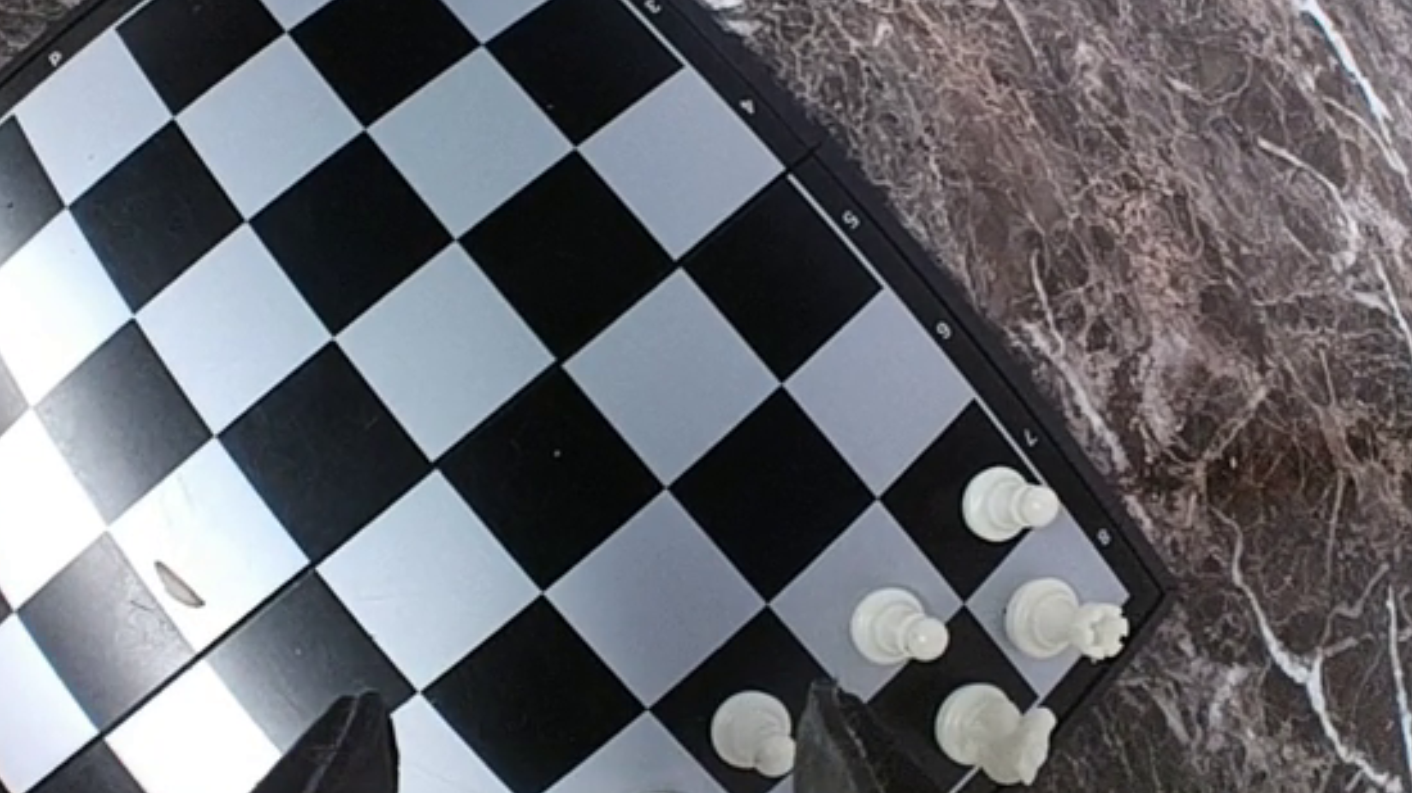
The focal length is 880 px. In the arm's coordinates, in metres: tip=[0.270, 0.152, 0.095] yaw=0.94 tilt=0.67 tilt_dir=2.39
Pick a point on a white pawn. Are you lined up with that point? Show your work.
White pawn: at (1007, 504)
Going straight down, the gripper lands at: (562, 643)
Error right in the image ≈ 0.093 m
Error up in the image ≈ 0.024 m
Image right, in the arm's axes = (cos(yaw), sin(yaw)) = (cos(0.94), sin(0.94)) = (0.590, 0.808)
Image up, in the arm's axes = (-sin(yaw), cos(yaw)) = (-0.808, 0.590)
Move = error right * image right + error up * image up = 0.093 * (0.590, 0.808) + 0.024 * (-0.808, 0.590) = (0.035, 0.089) m
Target = tip + move = (0.270, 0.152) + (0.035, 0.089) = (0.305, 0.241) m
Length of the move = sqrt(0.035^2 + 0.089^2) = 0.096 m
Lined up (within 0.02 m)? 0.096 >= 0.02, so no
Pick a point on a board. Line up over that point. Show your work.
Board: at (414, 332)
Going straight down, the gripper lands at: (562, 643)
Error right in the image ≈ -0.028 m
Error up in the image ≈ 0.061 m
Image right, in the arm's axes = (cos(yaw), sin(yaw)) = (cos(0.94), sin(0.94)) = (0.590, 0.808)
Image up, in the arm's axes = (-sin(yaw), cos(yaw)) = (-0.808, 0.590)
Move = error right * image right + error up * image up = -0.028 * (0.590, 0.808) + 0.061 * (-0.808, 0.590) = (-0.066, 0.013) m
Target = tip + move = (0.270, 0.152) + (-0.066, 0.013) = (0.204, 0.165) m
Length of the move = sqrt((-0.066)^2 + 0.013^2) = 0.067 m
Lined up already (within 0.02 m)? 0.067 >= 0.02, so no
